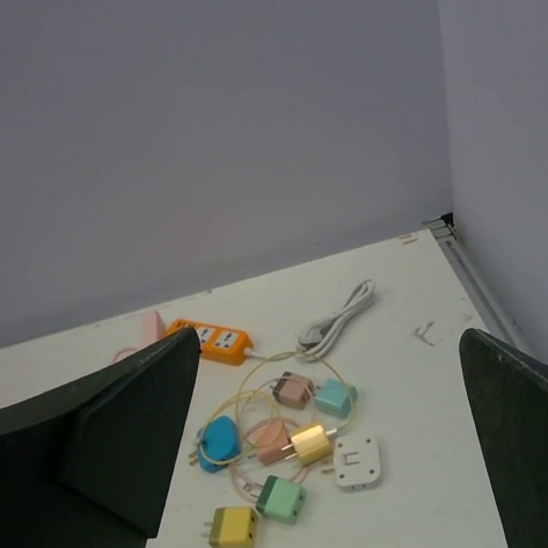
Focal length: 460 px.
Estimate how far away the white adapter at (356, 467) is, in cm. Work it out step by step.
Real size ≈ 6.5 cm
Endpoints: (353, 435), (359, 489)
Size in pixels = sqrt((359 - 353)^2 + (489 - 435)^2) = 54 px
Distance = focal length * real size / size in pixels = 460 * 6.5 / 54 = 55.4 cm
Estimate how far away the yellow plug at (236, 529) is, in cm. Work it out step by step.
Real size ≈ 5.0 cm
Endpoints: (211, 529), (255, 529)
Size in pixels = 255 - 211 = 44 px
Distance = focal length * real size / size in pixels = 460 * 5.0 / 44 = 52.3 cm
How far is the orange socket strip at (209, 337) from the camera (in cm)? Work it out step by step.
Real size ≈ 5.6 cm
Endpoints: (205, 358), (212, 325)
Size in pixels = sqrt((212 - 205)^2 + (358 - 325)^2) = 34 px
Distance = focal length * real size / size in pixels = 460 * 5.6 / 34 = 75.8 cm
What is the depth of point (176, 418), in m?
0.129
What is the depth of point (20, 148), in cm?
71.2
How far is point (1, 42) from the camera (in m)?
0.622
